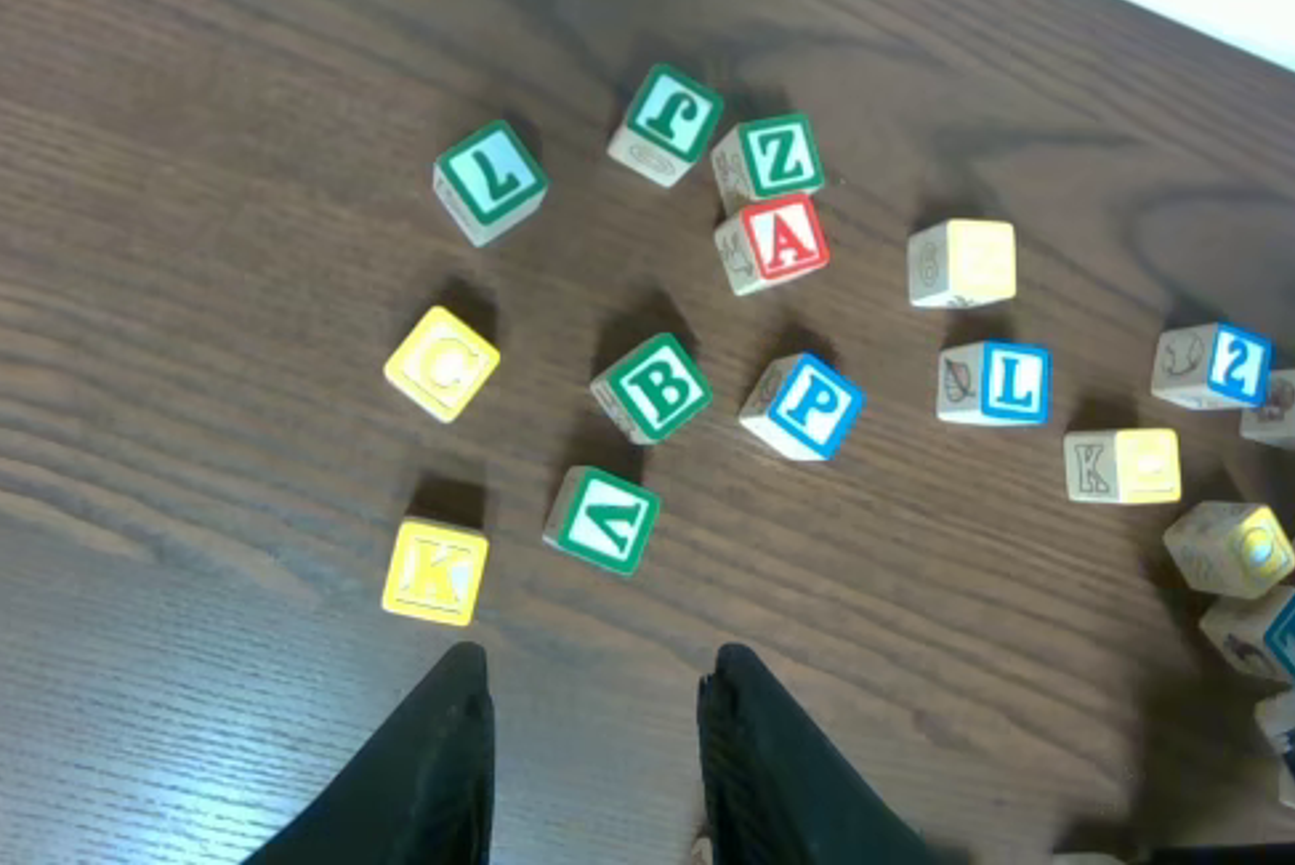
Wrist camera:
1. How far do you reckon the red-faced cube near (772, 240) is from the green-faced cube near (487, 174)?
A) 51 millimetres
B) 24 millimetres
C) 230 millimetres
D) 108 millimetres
D
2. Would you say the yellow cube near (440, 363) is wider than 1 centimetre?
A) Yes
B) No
A
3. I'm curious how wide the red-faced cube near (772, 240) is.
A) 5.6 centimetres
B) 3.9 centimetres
B
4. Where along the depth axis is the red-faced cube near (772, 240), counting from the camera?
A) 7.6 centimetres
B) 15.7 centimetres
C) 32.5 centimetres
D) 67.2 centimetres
C
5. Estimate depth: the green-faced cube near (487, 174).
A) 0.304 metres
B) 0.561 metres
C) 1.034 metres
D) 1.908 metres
A
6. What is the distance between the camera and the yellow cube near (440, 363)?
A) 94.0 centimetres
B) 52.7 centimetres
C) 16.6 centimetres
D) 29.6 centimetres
D
